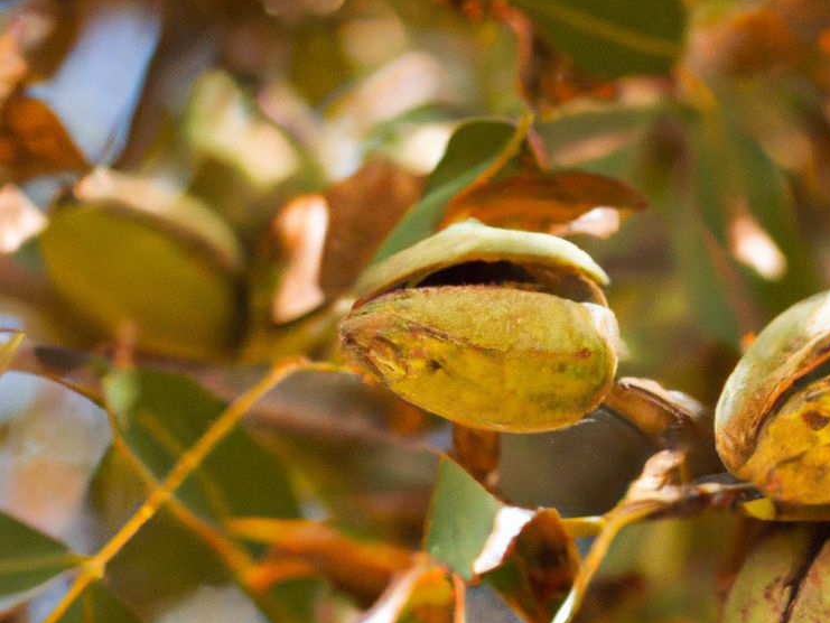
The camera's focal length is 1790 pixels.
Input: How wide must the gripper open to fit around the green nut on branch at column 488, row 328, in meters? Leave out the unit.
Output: 0.030
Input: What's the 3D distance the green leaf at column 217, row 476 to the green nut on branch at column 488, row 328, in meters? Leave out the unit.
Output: 0.088
